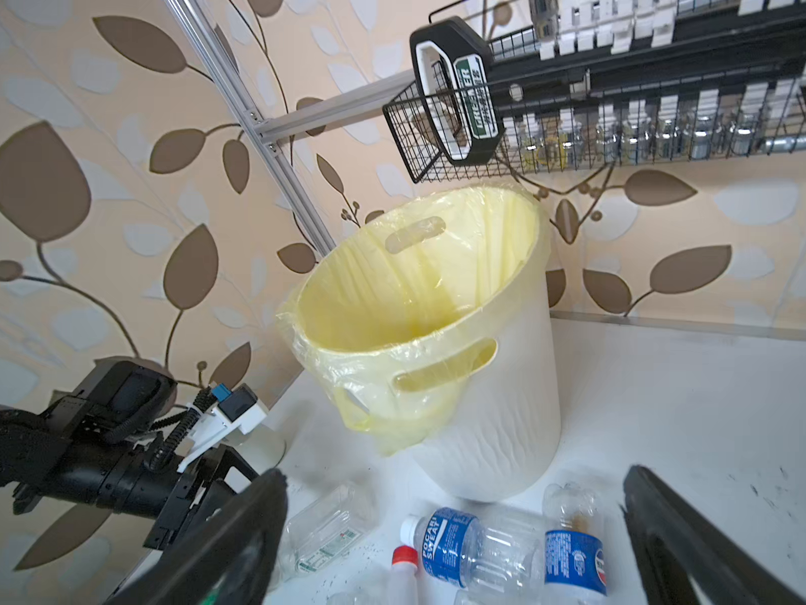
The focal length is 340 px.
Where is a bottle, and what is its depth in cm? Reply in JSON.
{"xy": [570, 505], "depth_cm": 35.5}
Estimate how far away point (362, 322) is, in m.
0.449
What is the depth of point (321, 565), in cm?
45.1
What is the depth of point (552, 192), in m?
0.519
